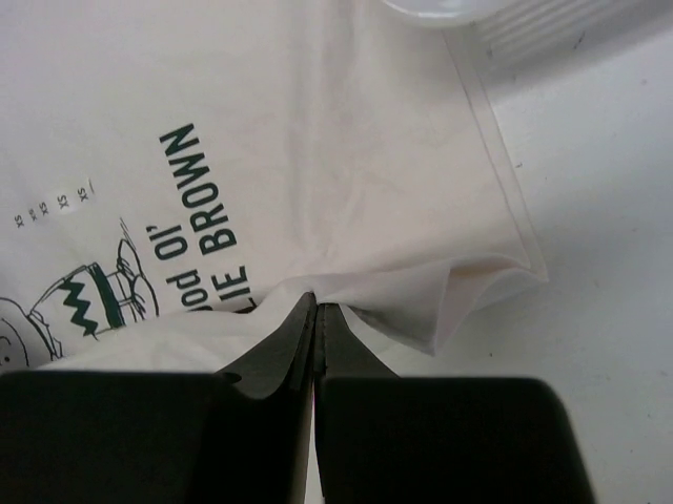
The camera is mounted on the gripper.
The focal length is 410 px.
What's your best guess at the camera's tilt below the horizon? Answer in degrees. 74°
